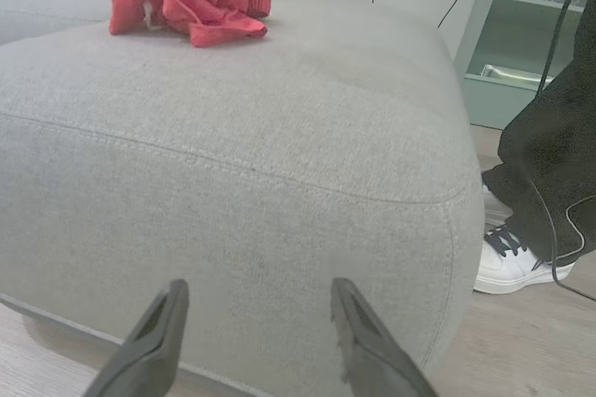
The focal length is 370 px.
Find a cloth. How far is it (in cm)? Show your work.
Pixel: (214, 15)
Edge pixels: (111, 18), (255, 18)
Size in pixels = 255 - 111 = 144 px
True size: about 14.5 cm
Distance from the camera = focal length * true size / size in pixels = 370 * 14.5 / 144 = 37.3 cm
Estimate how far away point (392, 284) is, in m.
0.248
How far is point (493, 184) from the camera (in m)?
0.787
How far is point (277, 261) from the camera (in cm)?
25.4
